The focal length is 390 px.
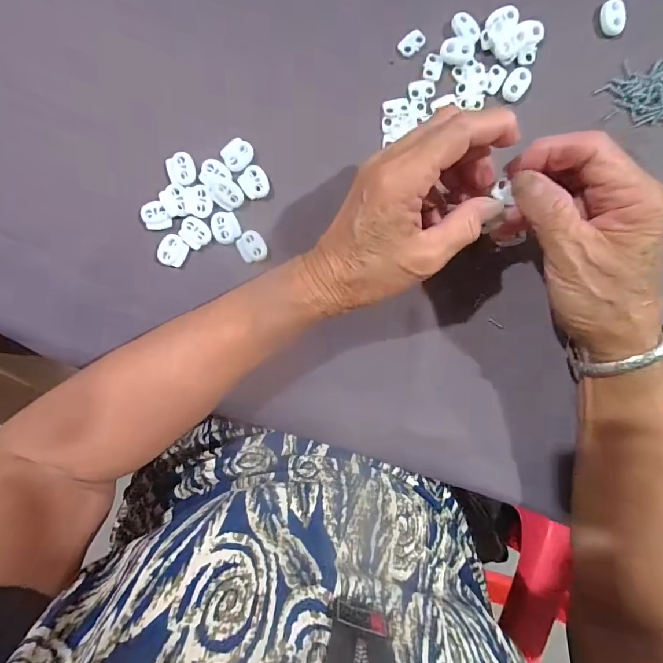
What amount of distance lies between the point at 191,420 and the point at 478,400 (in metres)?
0.206

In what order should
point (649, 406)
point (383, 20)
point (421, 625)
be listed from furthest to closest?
point (383, 20)
point (649, 406)
point (421, 625)

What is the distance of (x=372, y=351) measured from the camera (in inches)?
11.70

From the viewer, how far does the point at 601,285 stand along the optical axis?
0.674 ft

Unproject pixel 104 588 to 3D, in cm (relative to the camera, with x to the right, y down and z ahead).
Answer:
(-11.3, 12.8, 19.2)

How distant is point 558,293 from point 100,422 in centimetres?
28.1

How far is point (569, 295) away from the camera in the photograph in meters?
0.217

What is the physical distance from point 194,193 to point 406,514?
0.266 meters

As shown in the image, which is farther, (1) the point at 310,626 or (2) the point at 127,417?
(2) the point at 127,417

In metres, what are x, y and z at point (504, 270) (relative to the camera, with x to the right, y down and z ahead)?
(0.127, -0.045, 0.284)

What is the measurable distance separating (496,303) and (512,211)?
0.076m

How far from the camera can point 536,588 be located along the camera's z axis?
0.336m

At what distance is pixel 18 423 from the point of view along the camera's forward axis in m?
0.237

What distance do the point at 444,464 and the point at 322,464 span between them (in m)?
0.094

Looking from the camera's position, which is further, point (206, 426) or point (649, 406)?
point (206, 426)

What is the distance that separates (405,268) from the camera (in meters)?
0.213

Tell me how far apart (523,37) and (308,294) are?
23.0cm

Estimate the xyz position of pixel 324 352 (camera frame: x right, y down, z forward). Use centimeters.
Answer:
(-0.6, 1.7, 30.4)

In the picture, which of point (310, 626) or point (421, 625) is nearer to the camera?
point (310, 626)

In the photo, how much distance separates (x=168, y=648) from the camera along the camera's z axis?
151mm

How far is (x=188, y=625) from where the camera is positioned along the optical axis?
0.160 metres

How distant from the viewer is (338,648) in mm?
168

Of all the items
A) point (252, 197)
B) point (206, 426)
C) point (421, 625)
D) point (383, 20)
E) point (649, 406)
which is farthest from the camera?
point (383, 20)
